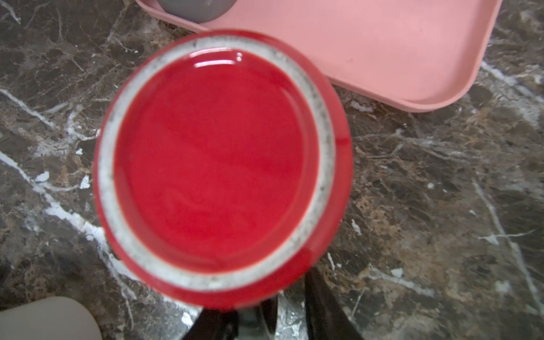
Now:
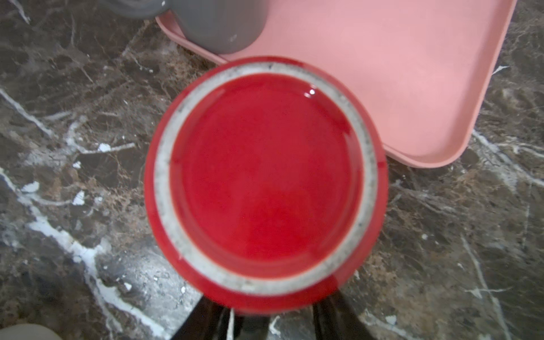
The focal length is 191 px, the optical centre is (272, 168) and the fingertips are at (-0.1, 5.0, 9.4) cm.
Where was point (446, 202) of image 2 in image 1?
[454, 146]
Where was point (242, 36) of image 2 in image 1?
out of view
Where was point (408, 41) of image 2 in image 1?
out of view
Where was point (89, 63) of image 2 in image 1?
[78, 53]
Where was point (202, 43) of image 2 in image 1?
[182, 13]
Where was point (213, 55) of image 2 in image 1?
[195, 24]
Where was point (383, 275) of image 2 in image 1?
[386, 229]
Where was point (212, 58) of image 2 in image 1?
[194, 27]
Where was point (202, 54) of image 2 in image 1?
[184, 26]
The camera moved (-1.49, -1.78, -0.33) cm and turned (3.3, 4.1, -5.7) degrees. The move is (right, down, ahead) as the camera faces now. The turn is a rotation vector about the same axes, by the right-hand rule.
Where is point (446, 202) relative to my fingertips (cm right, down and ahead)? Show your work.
Same point in image 1: (454, 146)
Lens distortion: small, but non-square pixels can throw off triangulation
Depth ≈ 14.2 cm
Right of the camera = (x − centre x) × depth ÷ focal length = (446 − 272) × 14.2 ÷ 191 = 12.9 cm
Down from the camera = (y − centre y) × depth ÷ focal length = (202 − 168) × 14.2 ÷ 191 = 2.5 cm
From the fingertips = (right, down, depth) − fingertips = (12.9, 2.5, 14.2) − (-0.1, 5.0, 9.4) = (13.0, -2.5, 4.8) cm
Between the fingers? no
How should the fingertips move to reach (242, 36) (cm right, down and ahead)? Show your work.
Same point in image 1: out of view, so can't triangulate
Depth ≈ 15.2 cm
Right of the camera ≈ -2.3 cm
Down from the camera ≈ -9.9 cm
From the fingertips = (right, down, depth) − fingertips = (-2.3, -9.9, 15.2) − (-0.1, 5.0, 9.4) = (-2.2, -14.9, 5.8) cm
Between the fingers? no
